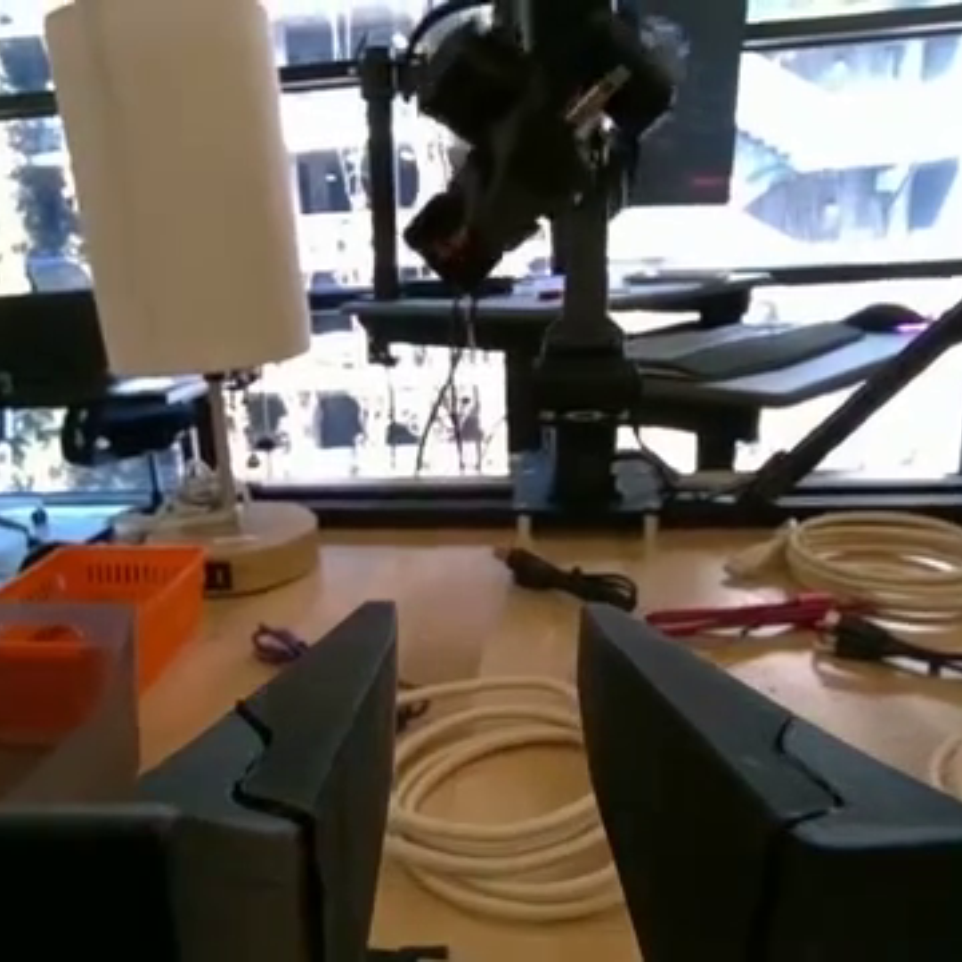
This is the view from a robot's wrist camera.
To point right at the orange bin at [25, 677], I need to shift 21.5 centimetres to the left and 19.7 centimetres down.
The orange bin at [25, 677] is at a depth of 46.3 centimetres.
